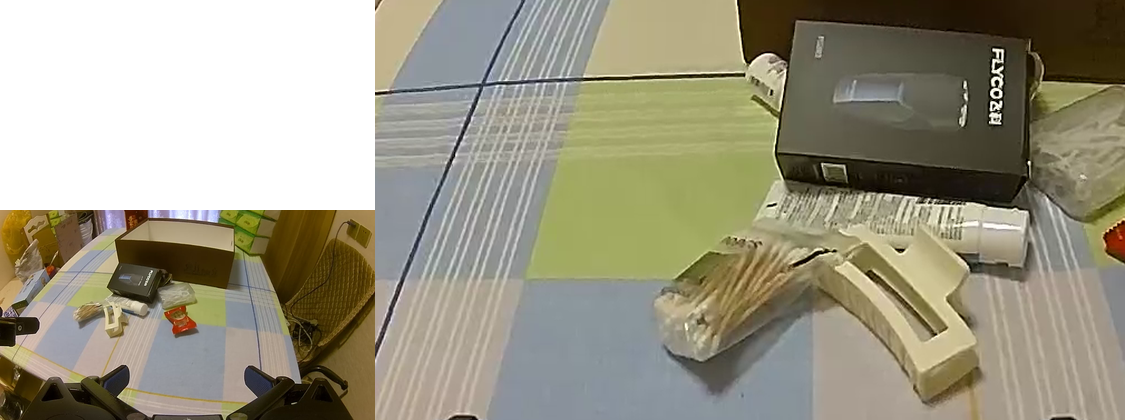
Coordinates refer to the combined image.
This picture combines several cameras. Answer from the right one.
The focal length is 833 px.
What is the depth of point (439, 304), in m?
0.41
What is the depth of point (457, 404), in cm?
36.8
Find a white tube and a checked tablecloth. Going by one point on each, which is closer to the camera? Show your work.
White tube: pixel (894, 219), depth ≈ 41.1 cm
Checked tablecloth: pixel (571, 202), depth ≈ 46.1 cm
Depths: 41.1 < 46.1
Answer: white tube
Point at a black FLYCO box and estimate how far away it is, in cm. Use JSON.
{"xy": [906, 118], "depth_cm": 41.7}
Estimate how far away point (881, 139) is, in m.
0.42
